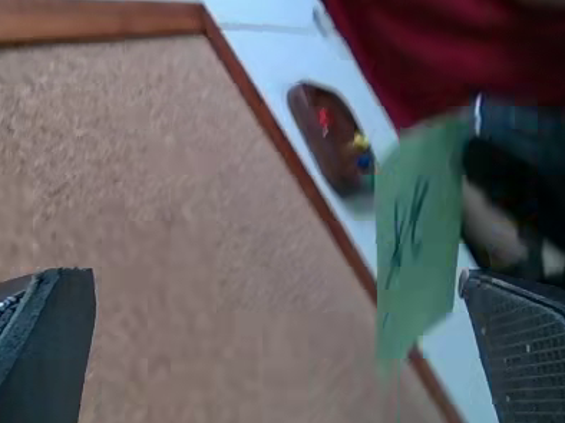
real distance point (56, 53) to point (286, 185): 0.139 m
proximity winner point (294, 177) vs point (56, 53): point (56, 53)
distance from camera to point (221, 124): 0.272 m
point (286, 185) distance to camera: 0.299 m
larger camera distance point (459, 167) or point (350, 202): point (350, 202)
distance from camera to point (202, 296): 0.198 m
